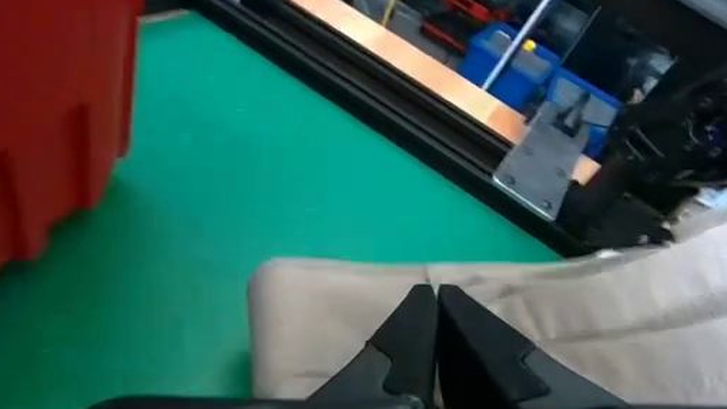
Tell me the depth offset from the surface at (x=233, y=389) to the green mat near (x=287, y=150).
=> Behind the surface at (x=233, y=389), at a greater camera distance, sits the green mat near (x=287, y=150), by 4.4 inches.
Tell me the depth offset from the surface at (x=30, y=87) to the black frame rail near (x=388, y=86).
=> Behind the surface at (x=30, y=87), at a greater camera distance, sits the black frame rail near (x=388, y=86), by 10.1 inches.
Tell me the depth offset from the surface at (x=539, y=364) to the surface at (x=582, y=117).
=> Behind the surface at (x=539, y=364), at a greater camera distance, sits the surface at (x=582, y=117), by 13.5 inches.
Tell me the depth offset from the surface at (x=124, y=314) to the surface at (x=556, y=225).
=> Behind the surface at (x=124, y=314), at a greater camera distance, sits the surface at (x=556, y=225), by 4.9 inches.
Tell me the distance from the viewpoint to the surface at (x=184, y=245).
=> The surface at (x=184, y=245) appears at a camera distance of 8.6 inches.
